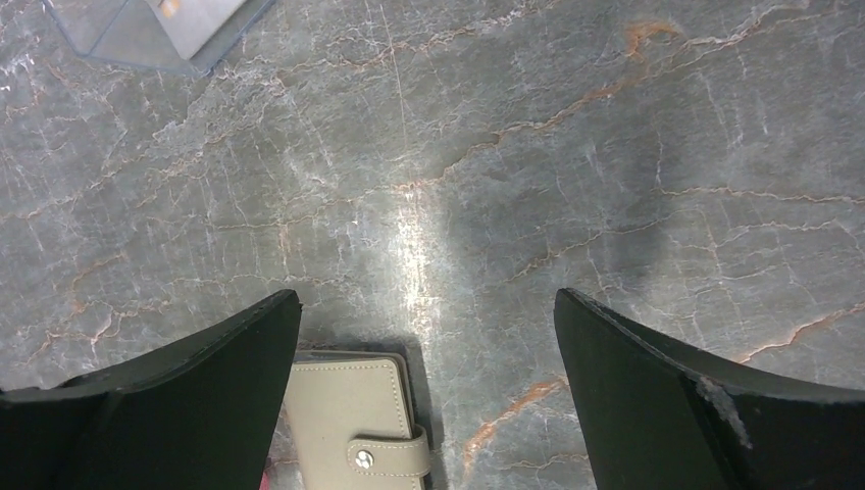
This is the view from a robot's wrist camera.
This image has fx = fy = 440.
Is the target, the card holder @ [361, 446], left or right of where the fingers are?
A) left
B) right
A) left
